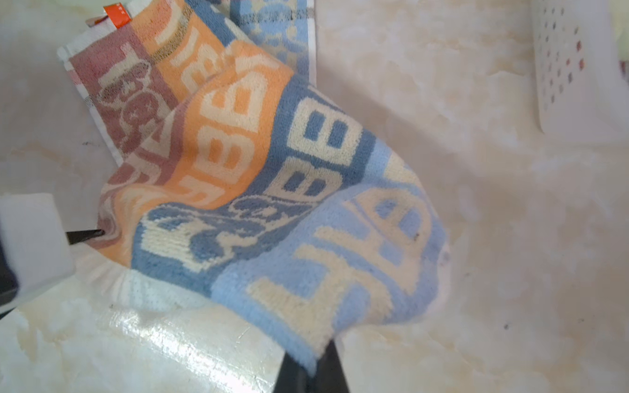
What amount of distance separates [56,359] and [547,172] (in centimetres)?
39.1

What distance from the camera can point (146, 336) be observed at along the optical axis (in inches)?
9.48

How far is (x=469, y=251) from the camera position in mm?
233

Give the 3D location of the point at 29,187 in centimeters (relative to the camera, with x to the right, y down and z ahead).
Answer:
(-24.3, -0.7, 26.3)

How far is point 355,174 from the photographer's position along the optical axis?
0.186m

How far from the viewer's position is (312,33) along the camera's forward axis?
0.264 meters

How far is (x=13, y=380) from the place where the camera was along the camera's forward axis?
243mm

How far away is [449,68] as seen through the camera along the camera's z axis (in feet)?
0.826

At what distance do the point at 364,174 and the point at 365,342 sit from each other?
117 mm

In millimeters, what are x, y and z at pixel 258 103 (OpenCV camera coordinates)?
(-38, -59, 207)

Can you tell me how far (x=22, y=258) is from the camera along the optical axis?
93 mm

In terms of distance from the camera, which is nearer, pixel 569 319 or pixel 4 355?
pixel 569 319

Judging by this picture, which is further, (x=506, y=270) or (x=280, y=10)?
(x=280, y=10)

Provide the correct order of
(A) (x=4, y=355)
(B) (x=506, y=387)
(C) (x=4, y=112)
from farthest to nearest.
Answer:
(C) (x=4, y=112)
(A) (x=4, y=355)
(B) (x=506, y=387)

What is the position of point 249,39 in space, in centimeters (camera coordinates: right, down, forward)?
(-5.4, -12.2, 25.0)

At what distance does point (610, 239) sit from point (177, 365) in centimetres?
32.0

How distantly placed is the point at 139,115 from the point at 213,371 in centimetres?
20.0

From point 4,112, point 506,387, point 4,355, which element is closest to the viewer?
point 506,387

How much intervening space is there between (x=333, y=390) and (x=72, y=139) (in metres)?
0.301

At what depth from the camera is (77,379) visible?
0.240m

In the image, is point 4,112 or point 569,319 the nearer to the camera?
point 569,319

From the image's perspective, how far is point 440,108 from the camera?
0.814ft
